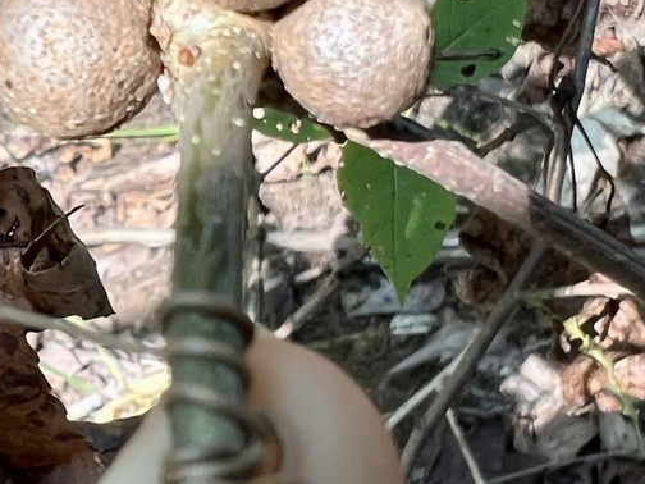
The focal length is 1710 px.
The depth of the point at (23, 231) is 384 mm.
Judging by eye, the bare twig at (469, 359) is 453 mm from the camera.
Between the point at (412, 242) and the point at (375, 339), the object deeper in the scene is the point at (375, 339).
Seen from the camera, the point at (14, 77) lies at a depth of 304 mm.
The vector from the bare twig at (469, 359) to the point at (375, 339) has a length of 191 mm.
